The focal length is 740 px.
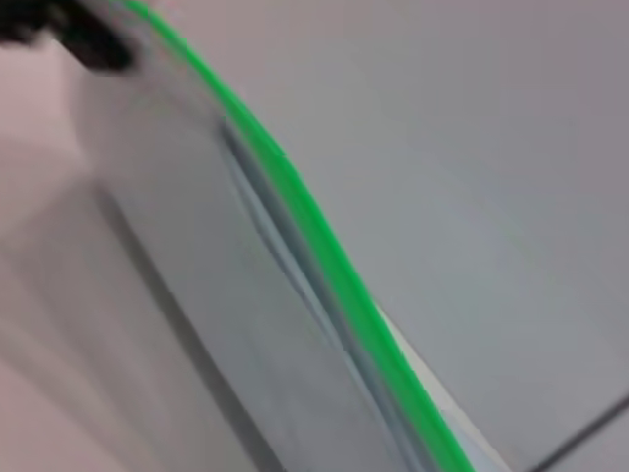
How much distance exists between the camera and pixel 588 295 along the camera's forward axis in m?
0.36

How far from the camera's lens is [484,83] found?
391 millimetres

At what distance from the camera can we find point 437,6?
0.41 m

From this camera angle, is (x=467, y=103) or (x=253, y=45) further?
(x=253, y=45)

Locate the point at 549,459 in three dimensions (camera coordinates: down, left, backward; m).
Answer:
(0.120, -0.126, -0.392)

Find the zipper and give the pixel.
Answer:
[320, 241]

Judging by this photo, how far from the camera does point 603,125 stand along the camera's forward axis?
34.6 centimetres

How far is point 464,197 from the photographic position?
1.339 ft

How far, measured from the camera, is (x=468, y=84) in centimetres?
39.8

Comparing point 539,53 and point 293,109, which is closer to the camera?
point 539,53

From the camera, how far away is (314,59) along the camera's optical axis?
1.541 feet

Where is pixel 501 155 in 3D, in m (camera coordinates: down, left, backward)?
(-0.042, -0.098, -0.387)

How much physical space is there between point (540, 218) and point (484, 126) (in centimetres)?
5.9

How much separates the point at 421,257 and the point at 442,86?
9.9 centimetres

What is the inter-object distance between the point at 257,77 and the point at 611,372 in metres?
0.29

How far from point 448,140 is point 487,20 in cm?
6.5

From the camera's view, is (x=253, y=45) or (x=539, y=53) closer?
(x=539, y=53)

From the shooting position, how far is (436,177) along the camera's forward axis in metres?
0.42
